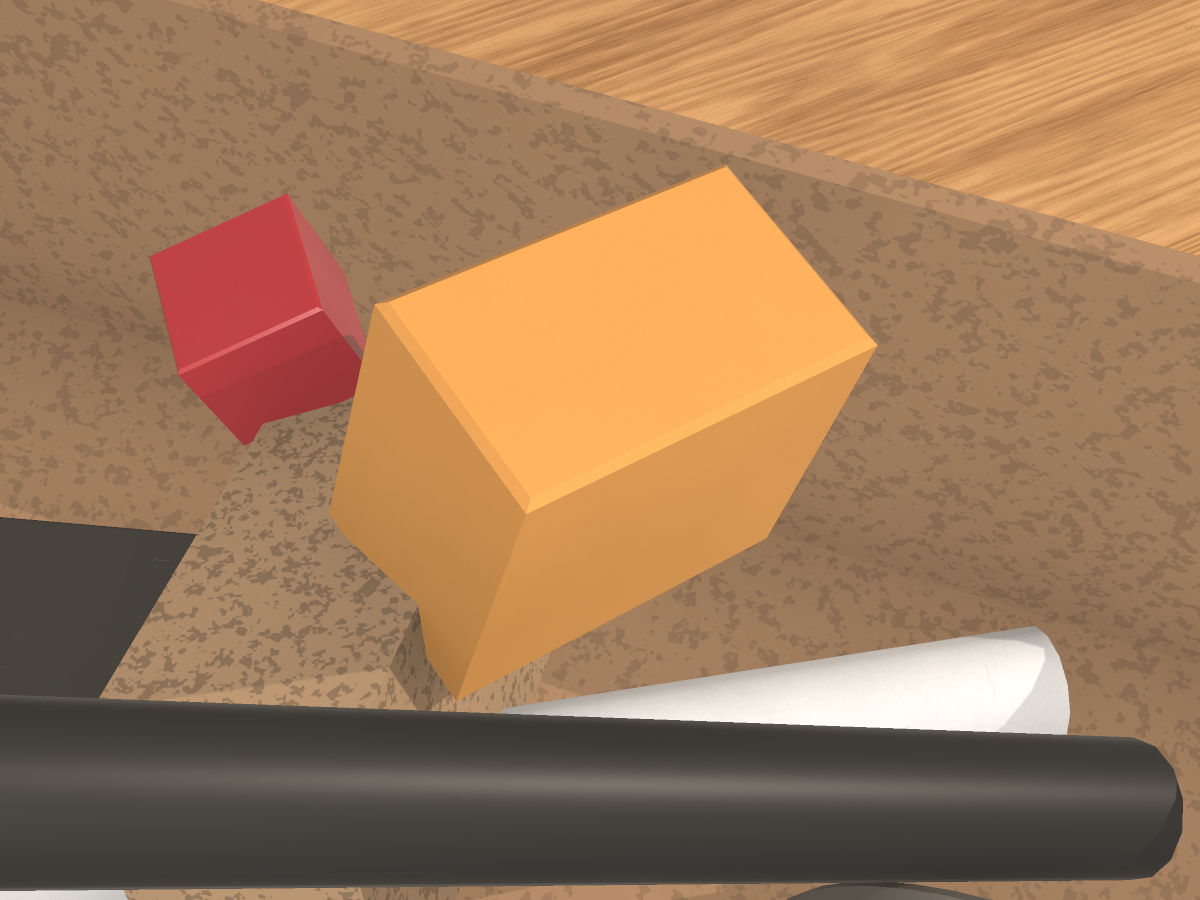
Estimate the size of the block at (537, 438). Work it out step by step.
Real span ≈ 9.0 cm
Endpoints: (348, 538), (827, 286)
Span in pixels = √((827 − 348)² + (538 − 286)²) = 541 px
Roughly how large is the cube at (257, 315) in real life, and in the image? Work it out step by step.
Real span ≈ 3.7 cm
Endpoints: (217, 226), (301, 412)
Span in pixels = √((301 − 217)² + (412 − 226)²) = 204 px
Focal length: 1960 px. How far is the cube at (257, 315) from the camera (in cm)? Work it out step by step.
Distance = focal length × real span ÷ span in pixels = 1960 × 3.7 ÷ 204 = 35.5 cm
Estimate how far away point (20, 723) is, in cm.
24.6
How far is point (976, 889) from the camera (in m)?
0.396
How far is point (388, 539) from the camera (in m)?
0.315
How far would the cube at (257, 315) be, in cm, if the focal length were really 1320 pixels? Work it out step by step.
Distance = focal length × real span ÷ span in pixels = 1320 × 3.7 ÷ 204 = 23.9 cm
